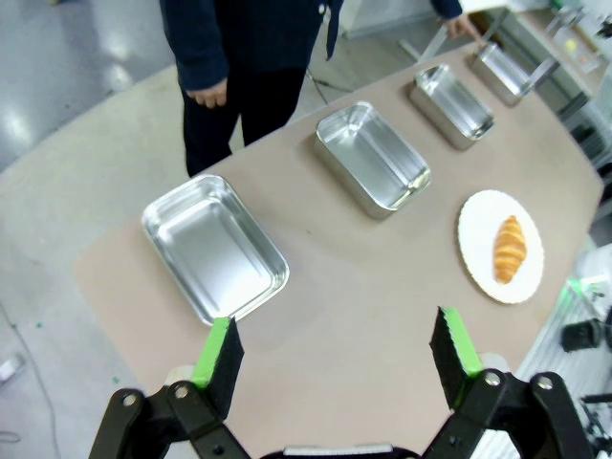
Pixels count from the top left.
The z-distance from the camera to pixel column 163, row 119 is 60.2 in.
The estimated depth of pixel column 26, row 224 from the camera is 47.5 in.
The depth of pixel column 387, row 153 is 22.5 in.
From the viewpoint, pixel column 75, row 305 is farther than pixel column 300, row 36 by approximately 19.9 in.
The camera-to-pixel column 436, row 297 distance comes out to 20.6 in.
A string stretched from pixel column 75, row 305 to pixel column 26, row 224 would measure 19.0 in.
